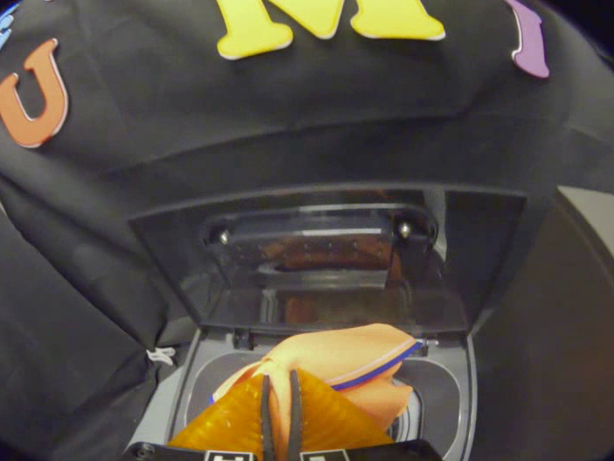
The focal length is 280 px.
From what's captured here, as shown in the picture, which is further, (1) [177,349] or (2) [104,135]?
(1) [177,349]

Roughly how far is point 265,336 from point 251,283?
0.106 meters

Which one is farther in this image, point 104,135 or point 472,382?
point 104,135

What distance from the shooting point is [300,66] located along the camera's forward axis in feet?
1.223

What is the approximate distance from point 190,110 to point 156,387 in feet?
3.685

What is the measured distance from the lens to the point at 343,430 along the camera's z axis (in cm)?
7.5

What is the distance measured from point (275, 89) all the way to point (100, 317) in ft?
3.087

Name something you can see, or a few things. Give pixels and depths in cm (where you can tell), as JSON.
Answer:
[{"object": "black cloth wall", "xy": [66, 294], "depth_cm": 61.6}, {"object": "washing machine", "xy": [459, 416]}]

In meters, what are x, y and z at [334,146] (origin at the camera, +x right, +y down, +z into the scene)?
(0.051, -0.171, 0.478)

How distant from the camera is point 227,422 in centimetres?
7.8

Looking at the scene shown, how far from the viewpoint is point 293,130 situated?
1.496ft

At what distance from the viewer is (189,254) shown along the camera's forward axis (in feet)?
0.792

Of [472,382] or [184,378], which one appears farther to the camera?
[184,378]

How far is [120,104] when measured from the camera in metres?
0.385

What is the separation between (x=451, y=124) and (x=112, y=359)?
1277 mm

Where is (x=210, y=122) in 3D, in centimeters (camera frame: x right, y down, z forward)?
(-16.0, -22.1, 43.6)

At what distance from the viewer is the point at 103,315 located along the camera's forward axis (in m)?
0.738

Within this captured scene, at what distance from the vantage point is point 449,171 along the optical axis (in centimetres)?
50.4
